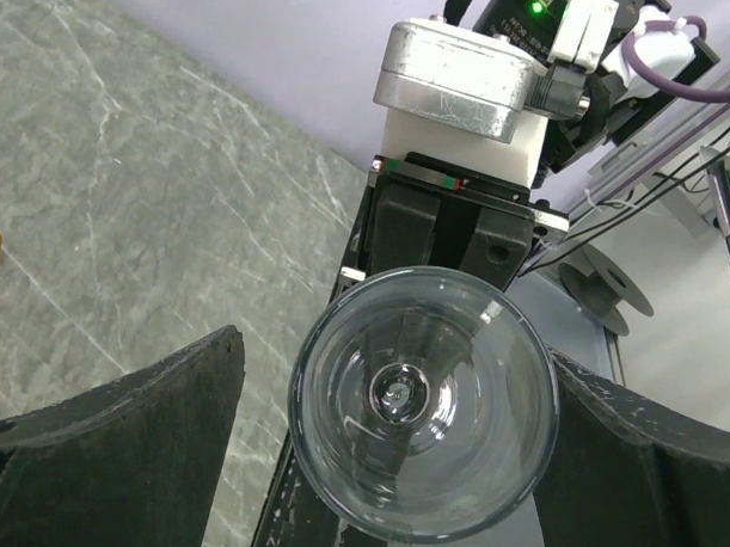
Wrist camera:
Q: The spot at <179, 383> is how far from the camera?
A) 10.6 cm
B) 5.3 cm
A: A
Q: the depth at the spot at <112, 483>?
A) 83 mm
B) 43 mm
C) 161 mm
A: A
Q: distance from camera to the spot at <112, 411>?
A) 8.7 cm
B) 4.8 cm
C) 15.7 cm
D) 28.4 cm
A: A
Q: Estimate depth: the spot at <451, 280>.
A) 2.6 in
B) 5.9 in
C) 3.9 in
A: C
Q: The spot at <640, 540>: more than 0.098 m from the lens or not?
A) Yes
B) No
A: B
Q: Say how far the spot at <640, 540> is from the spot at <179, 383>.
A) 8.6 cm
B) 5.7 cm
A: A
